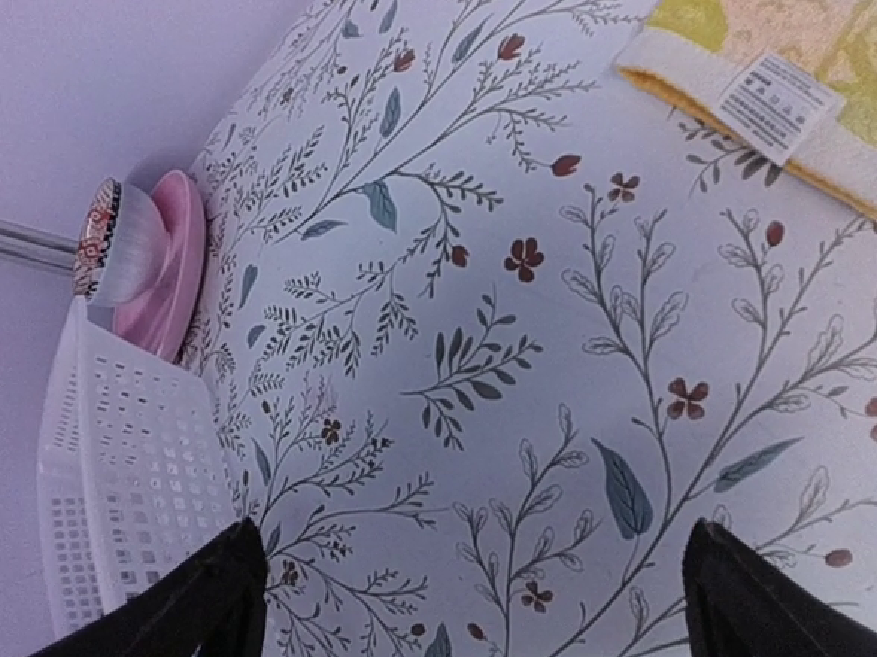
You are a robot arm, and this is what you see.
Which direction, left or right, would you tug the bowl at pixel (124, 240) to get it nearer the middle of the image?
Right
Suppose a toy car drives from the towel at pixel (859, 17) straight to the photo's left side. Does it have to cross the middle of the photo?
Yes
